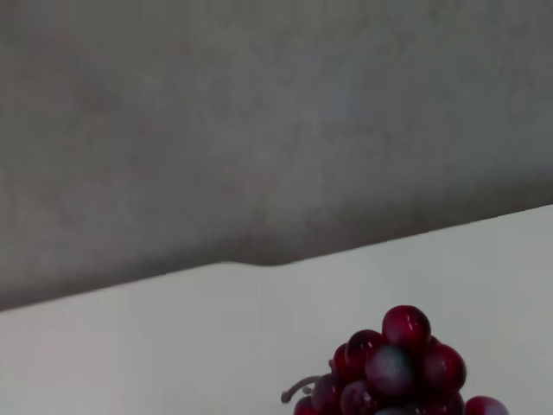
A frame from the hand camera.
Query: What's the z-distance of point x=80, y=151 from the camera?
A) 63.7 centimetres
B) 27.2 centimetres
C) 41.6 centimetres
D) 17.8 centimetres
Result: C) 41.6 centimetres
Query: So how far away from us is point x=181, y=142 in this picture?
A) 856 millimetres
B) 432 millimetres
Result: B) 432 millimetres
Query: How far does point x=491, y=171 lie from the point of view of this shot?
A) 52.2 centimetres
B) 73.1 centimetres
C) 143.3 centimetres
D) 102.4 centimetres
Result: A) 52.2 centimetres
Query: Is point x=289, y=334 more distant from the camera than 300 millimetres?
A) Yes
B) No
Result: A) Yes
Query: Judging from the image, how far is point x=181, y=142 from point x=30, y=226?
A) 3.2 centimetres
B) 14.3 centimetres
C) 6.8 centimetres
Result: B) 14.3 centimetres
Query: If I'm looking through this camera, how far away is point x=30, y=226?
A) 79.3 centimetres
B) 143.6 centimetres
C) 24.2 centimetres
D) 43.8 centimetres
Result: D) 43.8 centimetres
